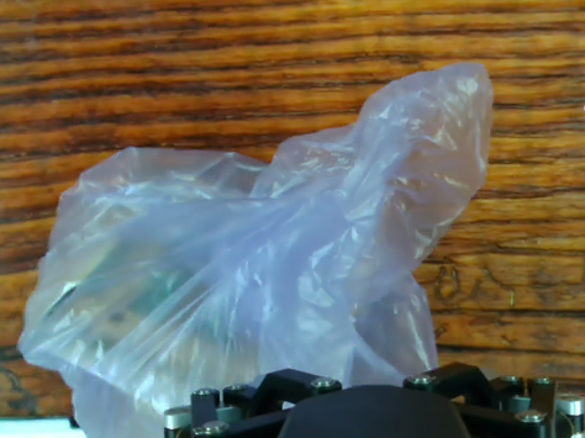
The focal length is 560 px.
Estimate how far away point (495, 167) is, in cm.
41.6
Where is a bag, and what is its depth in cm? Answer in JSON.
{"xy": [230, 263], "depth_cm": 29.7}
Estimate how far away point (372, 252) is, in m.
0.260
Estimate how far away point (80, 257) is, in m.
0.307
